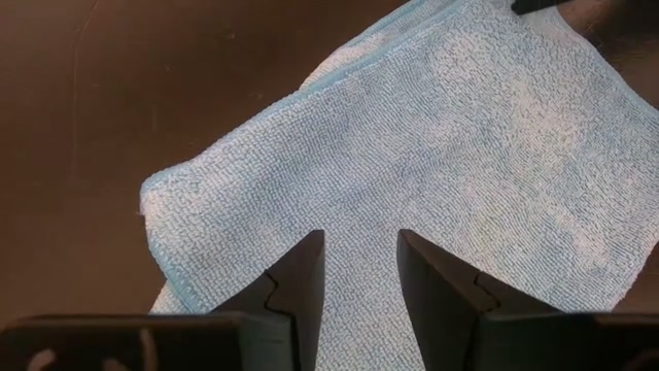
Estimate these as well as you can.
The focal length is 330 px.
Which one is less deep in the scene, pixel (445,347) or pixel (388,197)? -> pixel (445,347)
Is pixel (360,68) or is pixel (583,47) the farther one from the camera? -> pixel (583,47)
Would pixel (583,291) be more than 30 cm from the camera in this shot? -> no
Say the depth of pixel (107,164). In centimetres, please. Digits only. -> 14.6
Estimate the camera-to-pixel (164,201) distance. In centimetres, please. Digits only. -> 14.4
